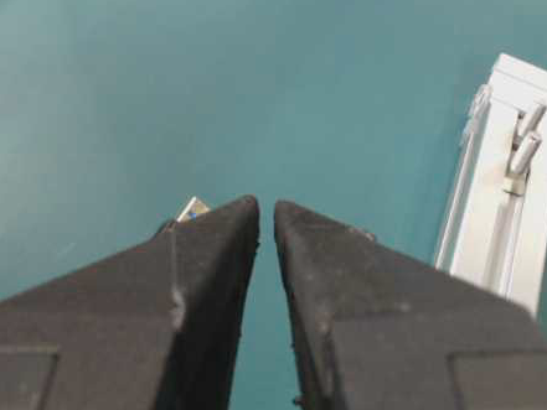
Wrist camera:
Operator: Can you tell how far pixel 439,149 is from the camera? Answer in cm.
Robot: 30.5 cm
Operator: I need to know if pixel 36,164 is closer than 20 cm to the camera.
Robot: No
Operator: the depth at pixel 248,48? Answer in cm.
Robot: 31.7 cm
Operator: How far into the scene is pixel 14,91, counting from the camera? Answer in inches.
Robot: 11.1 in
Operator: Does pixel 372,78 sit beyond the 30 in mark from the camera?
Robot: No
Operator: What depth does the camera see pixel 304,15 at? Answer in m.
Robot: 0.336 m
